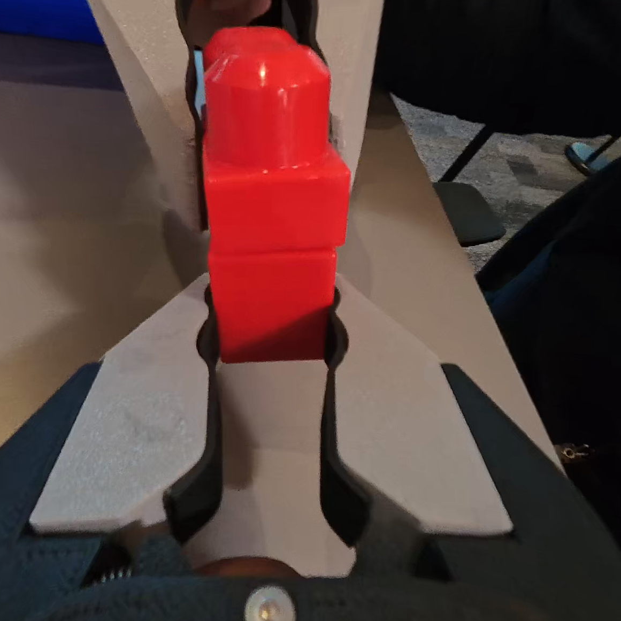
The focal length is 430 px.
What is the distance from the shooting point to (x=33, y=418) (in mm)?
75

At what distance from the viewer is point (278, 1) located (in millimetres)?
204

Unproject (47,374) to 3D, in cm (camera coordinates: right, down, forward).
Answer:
(-9.7, 2.3, 15.0)

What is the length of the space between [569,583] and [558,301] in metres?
0.356

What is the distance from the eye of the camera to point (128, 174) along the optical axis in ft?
0.688

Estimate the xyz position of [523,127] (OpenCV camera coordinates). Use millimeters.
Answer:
(179, -157, 387)

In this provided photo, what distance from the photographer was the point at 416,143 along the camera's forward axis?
5.763 feet

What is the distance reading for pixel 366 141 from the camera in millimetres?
301

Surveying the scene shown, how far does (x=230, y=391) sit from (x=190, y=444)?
10.2 cm

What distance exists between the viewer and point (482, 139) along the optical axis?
1.054 m

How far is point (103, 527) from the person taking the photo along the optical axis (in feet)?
0.196

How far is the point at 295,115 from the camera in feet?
0.280

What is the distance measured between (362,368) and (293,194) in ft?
0.131

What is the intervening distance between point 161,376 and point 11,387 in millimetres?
95

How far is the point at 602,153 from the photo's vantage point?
2.183 metres

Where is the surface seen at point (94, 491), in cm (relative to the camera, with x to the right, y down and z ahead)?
(-3.4, 2.8, 6.4)

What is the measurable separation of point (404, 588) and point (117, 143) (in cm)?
23.3
